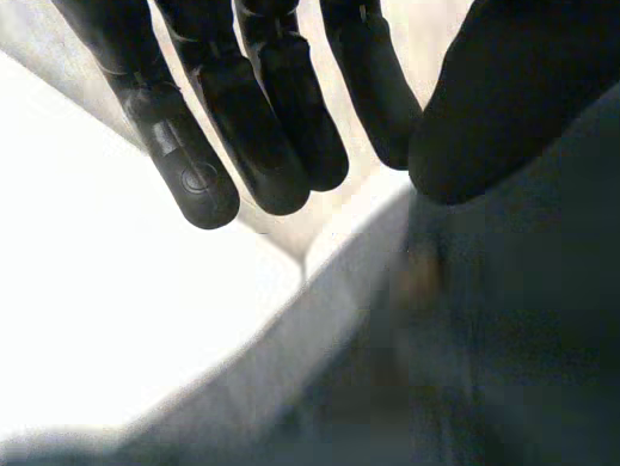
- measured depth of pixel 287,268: 0.56 m
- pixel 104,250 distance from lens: 0.41 m
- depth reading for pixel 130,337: 0.37 m
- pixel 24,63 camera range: 0.49 m
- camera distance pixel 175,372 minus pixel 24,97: -0.09 m
